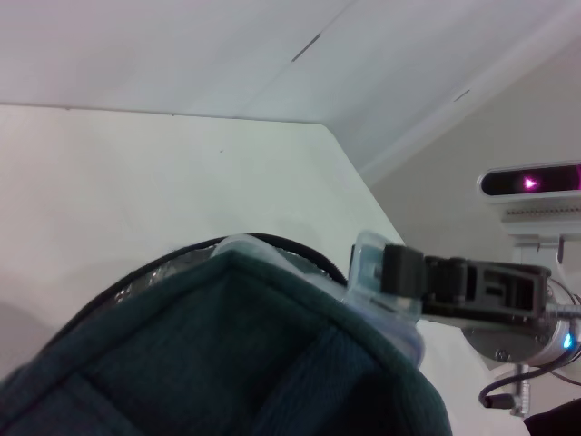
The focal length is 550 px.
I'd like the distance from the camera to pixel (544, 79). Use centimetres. Approximately 133.6 centimetres.
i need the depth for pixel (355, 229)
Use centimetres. Approximately 75.2 centimetres.
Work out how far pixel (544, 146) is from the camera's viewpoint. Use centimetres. Approximately 136.1 centimetres.
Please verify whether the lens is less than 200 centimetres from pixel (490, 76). Yes.
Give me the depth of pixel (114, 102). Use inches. Approximately 19.4 inches.
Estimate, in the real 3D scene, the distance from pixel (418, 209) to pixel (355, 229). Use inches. Approximately 32.4 inches.
